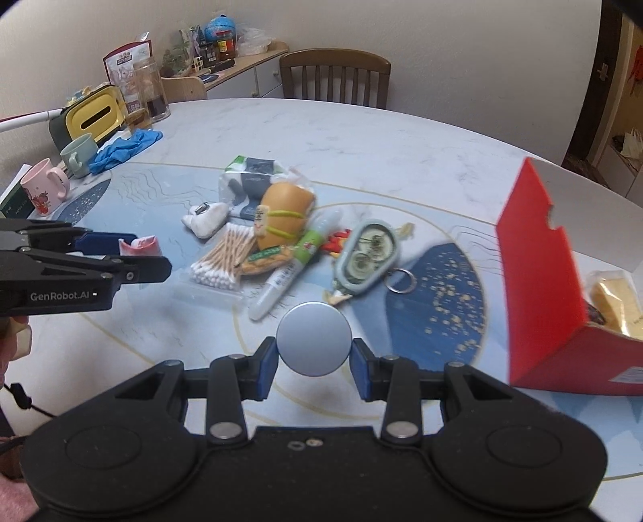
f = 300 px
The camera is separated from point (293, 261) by 27 cm.
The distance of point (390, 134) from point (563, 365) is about 44 cm.
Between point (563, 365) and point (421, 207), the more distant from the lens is point (421, 207).
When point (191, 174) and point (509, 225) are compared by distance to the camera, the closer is point (509, 225).
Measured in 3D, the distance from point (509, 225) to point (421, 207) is 11 cm.
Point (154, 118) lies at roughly 59 cm from the camera.
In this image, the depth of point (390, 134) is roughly 47 cm.
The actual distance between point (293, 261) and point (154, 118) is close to 63 cm.
